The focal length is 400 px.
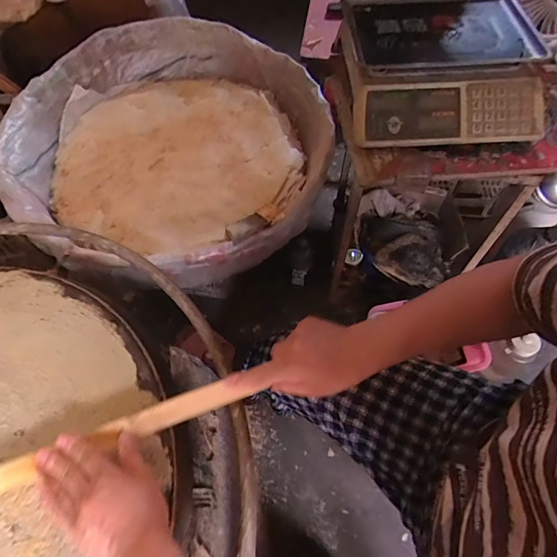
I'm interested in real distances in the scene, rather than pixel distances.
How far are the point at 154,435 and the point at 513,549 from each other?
383 mm

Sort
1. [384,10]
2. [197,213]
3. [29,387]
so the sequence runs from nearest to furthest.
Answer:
[29,387], [384,10], [197,213]

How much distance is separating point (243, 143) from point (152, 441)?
0.771m

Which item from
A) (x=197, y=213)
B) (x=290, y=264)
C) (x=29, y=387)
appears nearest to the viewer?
(x=29, y=387)

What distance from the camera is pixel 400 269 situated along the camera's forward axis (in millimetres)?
1071

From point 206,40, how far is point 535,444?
123.7 cm

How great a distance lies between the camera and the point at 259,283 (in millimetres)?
1177

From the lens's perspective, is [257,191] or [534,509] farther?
[257,191]

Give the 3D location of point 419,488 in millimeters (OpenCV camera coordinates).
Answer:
(185, 274, 532)

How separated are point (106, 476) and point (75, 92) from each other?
1024mm

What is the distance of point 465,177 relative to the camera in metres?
0.693

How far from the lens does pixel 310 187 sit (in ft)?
2.818

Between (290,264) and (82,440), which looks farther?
(290,264)

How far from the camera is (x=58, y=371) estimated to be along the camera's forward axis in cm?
54.4

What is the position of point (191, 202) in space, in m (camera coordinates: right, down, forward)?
(-0.207, -0.183, 0.963)

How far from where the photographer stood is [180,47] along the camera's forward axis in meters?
1.216

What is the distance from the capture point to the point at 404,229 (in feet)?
3.791

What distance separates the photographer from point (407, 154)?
2.286 ft

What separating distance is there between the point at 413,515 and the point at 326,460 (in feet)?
1.605

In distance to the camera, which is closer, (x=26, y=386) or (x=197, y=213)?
(x=26, y=386)

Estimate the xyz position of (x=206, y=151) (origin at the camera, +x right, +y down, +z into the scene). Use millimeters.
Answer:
(-183, -326, 1034)

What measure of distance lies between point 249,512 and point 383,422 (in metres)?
0.215

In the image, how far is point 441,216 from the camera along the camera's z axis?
1.199 meters
